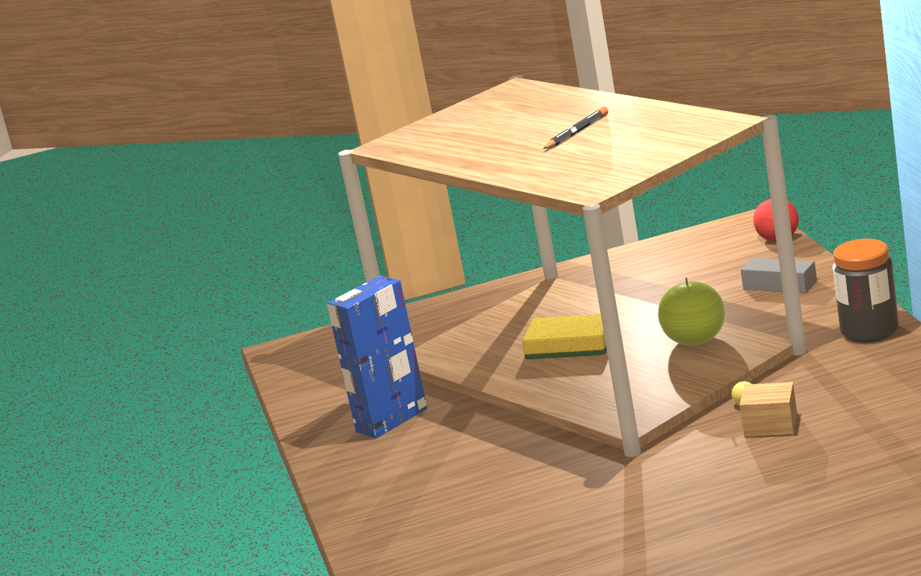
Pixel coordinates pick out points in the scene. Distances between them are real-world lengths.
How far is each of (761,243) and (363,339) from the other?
663mm

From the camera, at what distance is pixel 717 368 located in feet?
7.881

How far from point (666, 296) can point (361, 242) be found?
389 millimetres

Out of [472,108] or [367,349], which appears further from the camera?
[472,108]

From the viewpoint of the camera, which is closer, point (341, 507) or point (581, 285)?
point (341, 507)

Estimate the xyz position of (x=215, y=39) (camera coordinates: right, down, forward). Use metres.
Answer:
(-0.787, -0.796, 6.440)

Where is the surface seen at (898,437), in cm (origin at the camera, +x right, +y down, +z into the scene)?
(48.0, 16.4, 219.5)

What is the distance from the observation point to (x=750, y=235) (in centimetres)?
279.7

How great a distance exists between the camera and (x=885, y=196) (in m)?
5.107

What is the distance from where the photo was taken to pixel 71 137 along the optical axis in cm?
682.1

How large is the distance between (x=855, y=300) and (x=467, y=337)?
516 millimetres

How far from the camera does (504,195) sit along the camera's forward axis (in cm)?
227.1

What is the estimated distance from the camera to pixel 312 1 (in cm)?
624.7

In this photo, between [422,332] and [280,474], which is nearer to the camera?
[422,332]

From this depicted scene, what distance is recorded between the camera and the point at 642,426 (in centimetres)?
229.9

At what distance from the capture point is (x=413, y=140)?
247.9 cm

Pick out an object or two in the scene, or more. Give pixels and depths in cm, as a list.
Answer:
- pencil (577, 127): 238.8 cm
- jar (865, 290): 238.9 cm

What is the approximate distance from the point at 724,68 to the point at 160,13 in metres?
1.872
